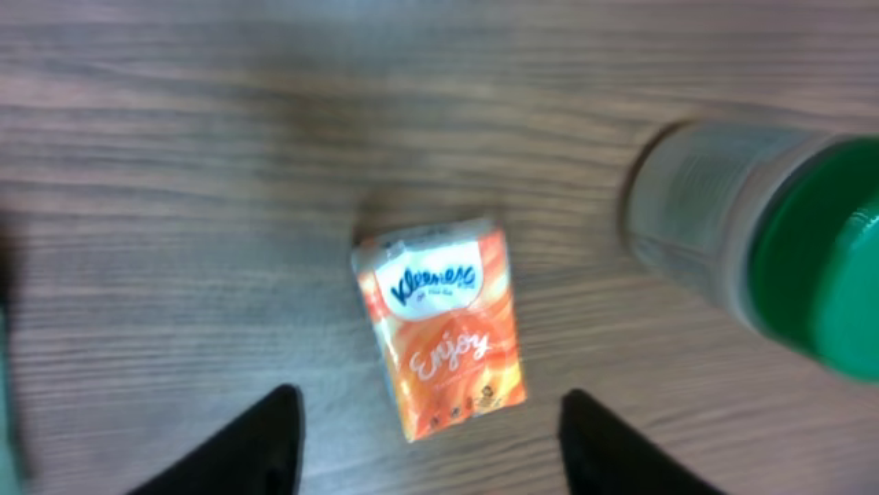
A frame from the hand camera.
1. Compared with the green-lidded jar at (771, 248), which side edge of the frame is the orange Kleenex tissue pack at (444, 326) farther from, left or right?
right
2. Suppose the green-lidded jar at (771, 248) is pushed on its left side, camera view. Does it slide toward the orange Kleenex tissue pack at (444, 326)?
no
